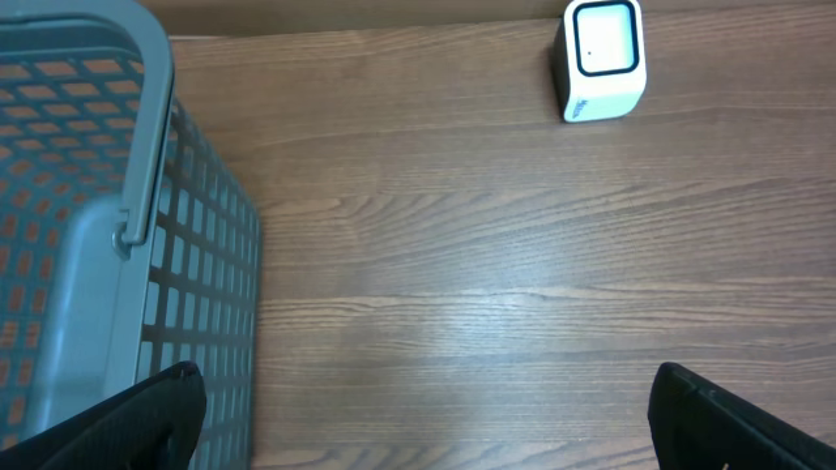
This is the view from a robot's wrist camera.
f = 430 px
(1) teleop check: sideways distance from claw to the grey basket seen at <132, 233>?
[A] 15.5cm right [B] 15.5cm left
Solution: [B]
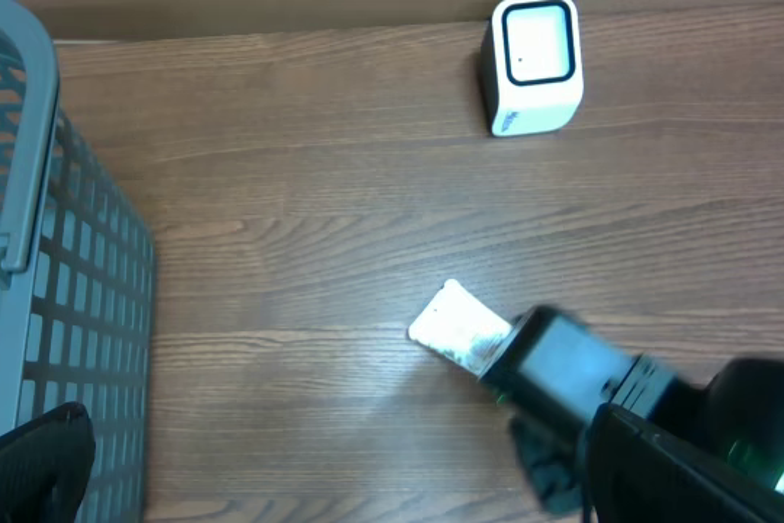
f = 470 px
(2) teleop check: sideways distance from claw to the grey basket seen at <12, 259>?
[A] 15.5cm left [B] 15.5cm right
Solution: [A]
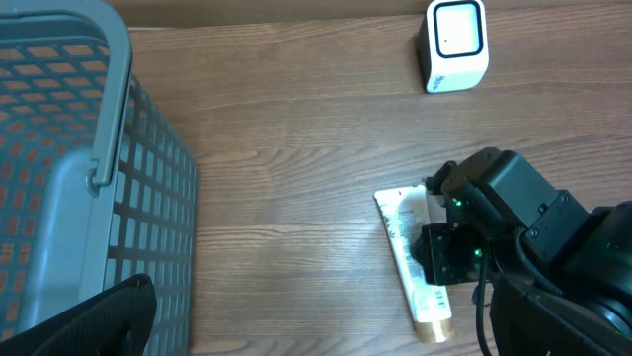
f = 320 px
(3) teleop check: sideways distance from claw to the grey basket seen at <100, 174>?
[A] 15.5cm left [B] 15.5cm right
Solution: [A]
